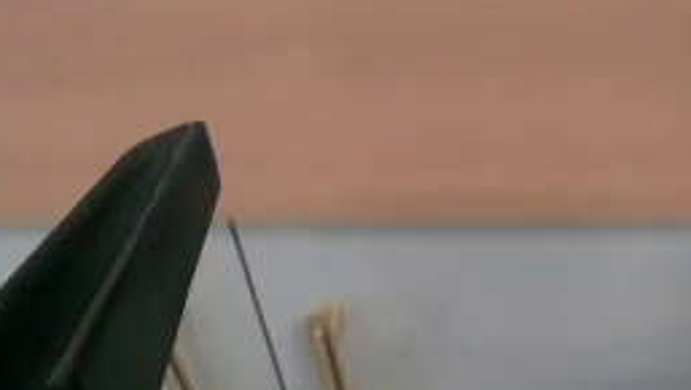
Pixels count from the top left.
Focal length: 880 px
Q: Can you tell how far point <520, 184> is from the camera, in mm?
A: 367 millimeters
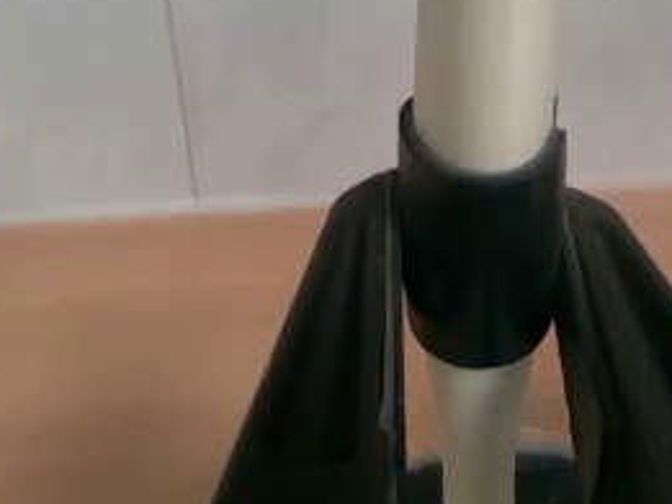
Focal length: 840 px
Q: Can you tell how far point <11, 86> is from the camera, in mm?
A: 584 millimeters
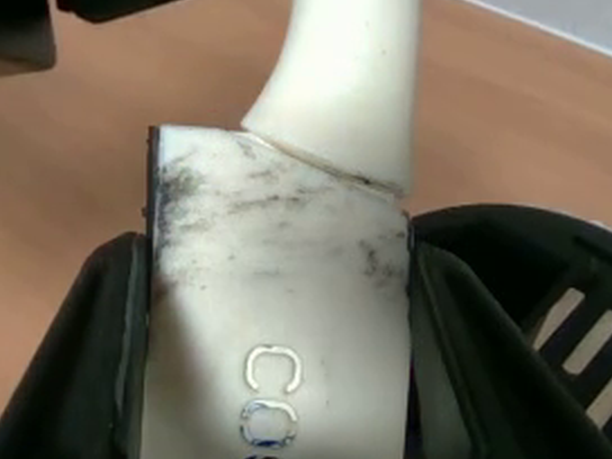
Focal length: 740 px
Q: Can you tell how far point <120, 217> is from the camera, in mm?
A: 596 millimeters
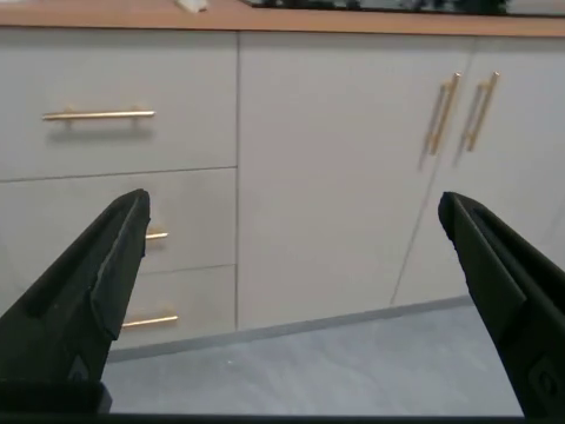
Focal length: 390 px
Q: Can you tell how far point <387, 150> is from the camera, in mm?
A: 724 millimeters
